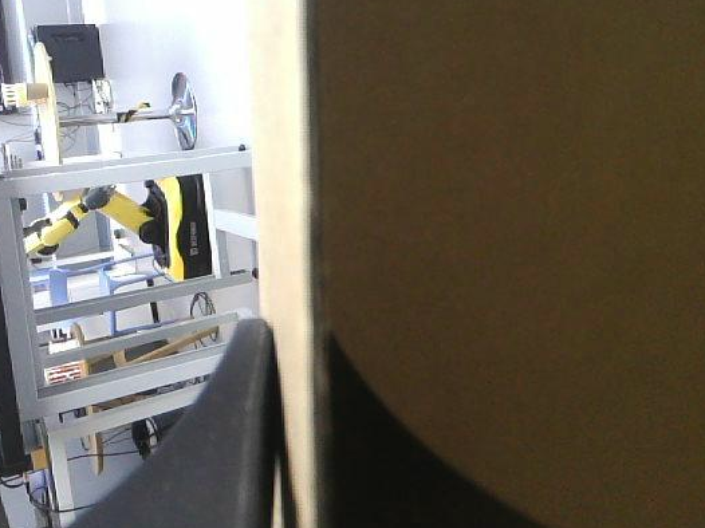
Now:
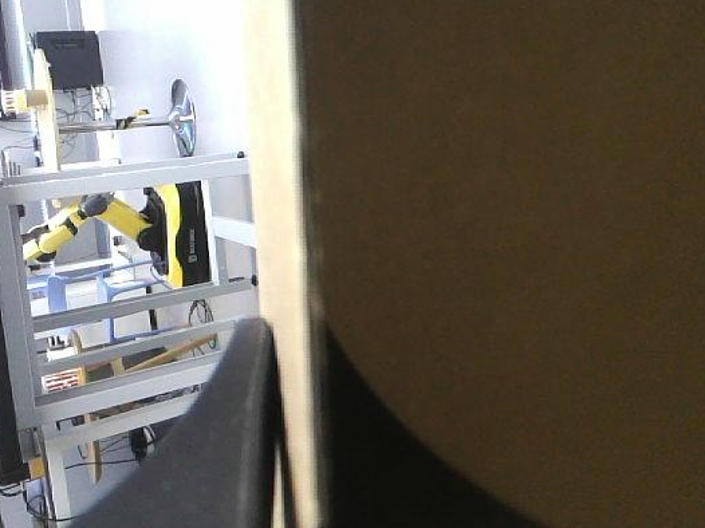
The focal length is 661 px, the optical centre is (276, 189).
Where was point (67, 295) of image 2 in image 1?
[69, 288]
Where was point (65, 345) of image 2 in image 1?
[67, 337]
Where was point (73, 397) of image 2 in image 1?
[75, 389]
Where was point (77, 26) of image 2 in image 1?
[77, 19]
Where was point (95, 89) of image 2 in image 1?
[96, 82]
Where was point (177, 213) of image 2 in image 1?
[178, 206]
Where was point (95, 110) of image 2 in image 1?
[96, 104]
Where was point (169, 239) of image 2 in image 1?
[170, 232]
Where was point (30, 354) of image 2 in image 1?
[32, 347]
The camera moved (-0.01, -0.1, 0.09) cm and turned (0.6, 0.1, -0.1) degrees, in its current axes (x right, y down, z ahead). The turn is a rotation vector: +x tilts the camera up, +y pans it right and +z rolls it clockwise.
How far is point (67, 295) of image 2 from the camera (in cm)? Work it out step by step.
Match in image 1: (69, 288)
Lens distortion: small
Corrected for the turn = (69, 288) rotated by (-0.6, -0.1, 0.1) degrees = (67, 295)
Parallax in x = 67 - 67 = 0 px, too small to triangulate
Depth ~ 338.7 cm
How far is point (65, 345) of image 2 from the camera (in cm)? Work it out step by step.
Match in image 1: (67, 337)
Lens distortion: small
Corrected for the turn = (67, 337) rotated by (-0.6, -0.1, 0.1) degrees = (65, 344)
Parallax in y = 344 - 345 = -1 px, too small to triangulate
Depth ~ 279.4 cm
